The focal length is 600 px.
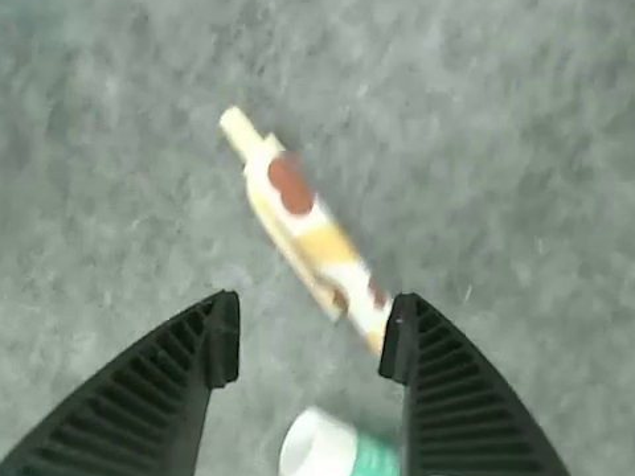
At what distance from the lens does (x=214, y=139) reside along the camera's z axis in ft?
0.493

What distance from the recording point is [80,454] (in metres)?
0.084

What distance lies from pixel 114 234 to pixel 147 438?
3.10 inches

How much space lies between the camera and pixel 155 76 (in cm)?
14.3

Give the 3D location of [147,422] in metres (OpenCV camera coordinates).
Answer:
(-0.026, 0.029, 0.093)

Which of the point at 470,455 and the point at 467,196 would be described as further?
the point at 467,196

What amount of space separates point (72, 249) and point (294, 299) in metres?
0.062

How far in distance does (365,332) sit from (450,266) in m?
0.030

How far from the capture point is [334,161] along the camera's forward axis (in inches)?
6.17

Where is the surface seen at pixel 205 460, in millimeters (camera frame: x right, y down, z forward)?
(-35, 69, 188)

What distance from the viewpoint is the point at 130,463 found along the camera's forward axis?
8.5cm

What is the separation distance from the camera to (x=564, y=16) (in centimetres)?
14.9

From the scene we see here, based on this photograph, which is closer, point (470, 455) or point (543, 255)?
point (470, 455)

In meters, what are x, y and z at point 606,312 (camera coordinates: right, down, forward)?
(0.084, 0.021, 0.184)

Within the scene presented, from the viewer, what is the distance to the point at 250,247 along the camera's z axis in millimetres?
162

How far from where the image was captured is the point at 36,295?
161 mm

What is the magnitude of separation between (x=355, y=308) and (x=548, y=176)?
63 millimetres

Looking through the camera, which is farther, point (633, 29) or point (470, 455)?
point (633, 29)

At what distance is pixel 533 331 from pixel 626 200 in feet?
0.147

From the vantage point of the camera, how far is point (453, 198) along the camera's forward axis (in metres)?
0.165
